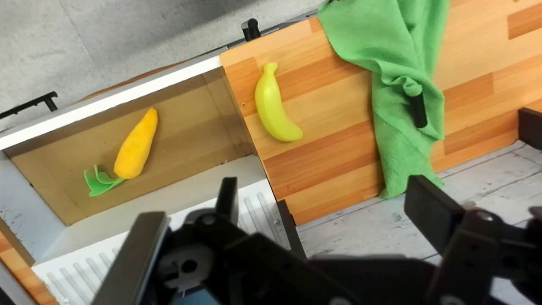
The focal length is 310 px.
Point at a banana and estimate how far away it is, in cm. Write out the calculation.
Pixel: (281, 127)
Edge pixels: (262, 74), (287, 141)
Span in the image = √((287 − 262)² + (141 − 74)²) = 72 px
Physical span ≈ 8.3 cm
Depth = focal length × physical span / span in the image = 310 × 8.3 / 72 = 35.7 cm
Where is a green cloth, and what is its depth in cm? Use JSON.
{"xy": [384, 33], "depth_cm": 32.7}
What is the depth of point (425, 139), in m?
0.380
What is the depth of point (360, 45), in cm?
33.9
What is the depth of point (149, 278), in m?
0.084
